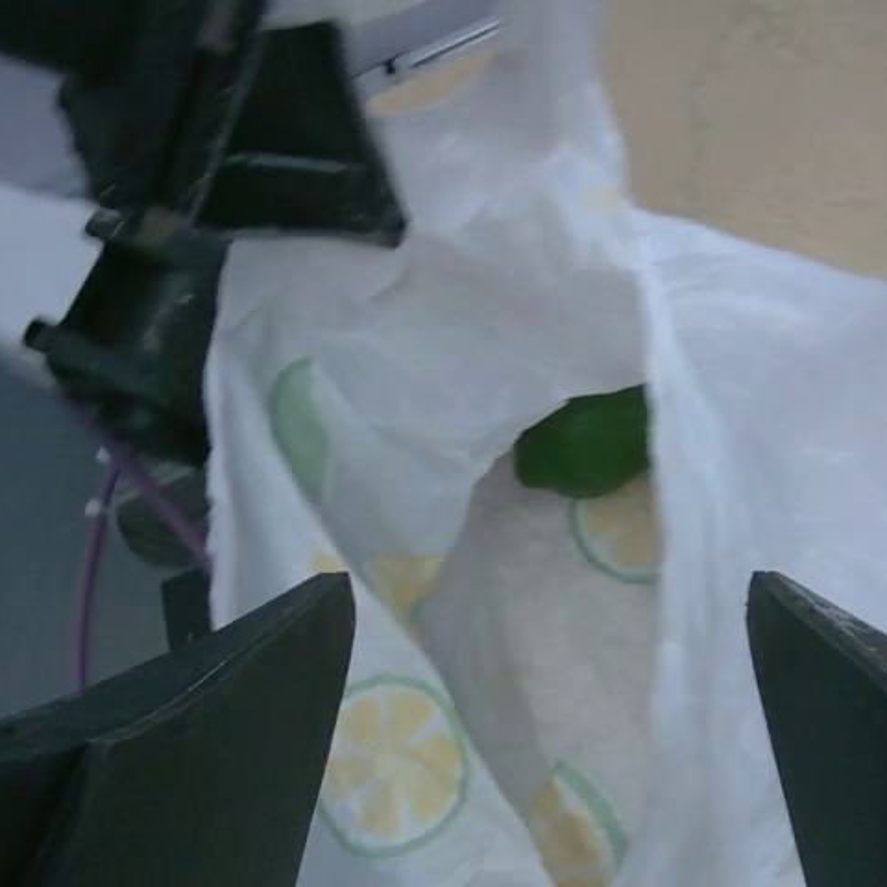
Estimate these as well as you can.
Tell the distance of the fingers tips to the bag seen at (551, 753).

about 8.7 inches

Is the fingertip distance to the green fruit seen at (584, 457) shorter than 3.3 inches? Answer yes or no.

no

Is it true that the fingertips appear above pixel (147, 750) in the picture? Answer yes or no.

yes

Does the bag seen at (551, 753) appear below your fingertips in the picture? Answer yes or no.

yes

